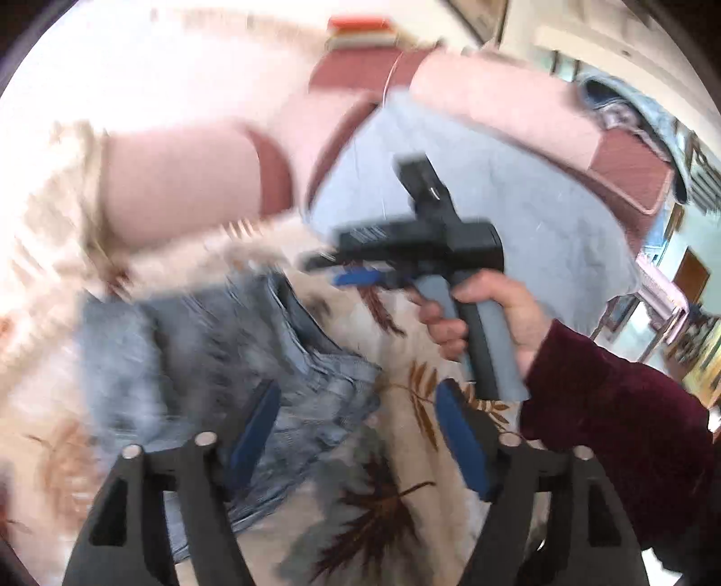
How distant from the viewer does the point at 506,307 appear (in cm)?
18.2

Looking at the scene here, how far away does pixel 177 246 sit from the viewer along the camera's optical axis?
39.4 cm

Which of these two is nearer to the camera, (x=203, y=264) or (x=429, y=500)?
(x=429, y=500)

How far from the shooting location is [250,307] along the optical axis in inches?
9.32

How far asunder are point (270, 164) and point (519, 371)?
60.3cm

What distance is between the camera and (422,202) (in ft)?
0.675

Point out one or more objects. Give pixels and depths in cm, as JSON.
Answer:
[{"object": "grey sheet", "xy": [496, 189], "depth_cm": 39.6}, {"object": "leaf-patterned bedspread", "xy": [406, 510], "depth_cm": 17.3}]

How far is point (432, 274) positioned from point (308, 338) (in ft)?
0.448

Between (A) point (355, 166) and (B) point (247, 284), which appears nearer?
(B) point (247, 284)

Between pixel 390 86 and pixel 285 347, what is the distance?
63.9cm

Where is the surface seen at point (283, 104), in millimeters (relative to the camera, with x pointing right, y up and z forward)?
(-225, 639, 667)

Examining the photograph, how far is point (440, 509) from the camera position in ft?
0.585

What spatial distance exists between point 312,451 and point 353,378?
0.230 ft

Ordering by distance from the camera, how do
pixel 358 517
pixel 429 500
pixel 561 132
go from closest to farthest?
1. pixel 358 517
2. pixel 429 500
3. pixel 561 132

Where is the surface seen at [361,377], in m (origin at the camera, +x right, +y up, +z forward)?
(0.004, -0.057, 0.229)

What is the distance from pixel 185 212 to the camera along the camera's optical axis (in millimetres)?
417

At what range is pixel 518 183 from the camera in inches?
14.86

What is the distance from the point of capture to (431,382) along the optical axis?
11.47 inches
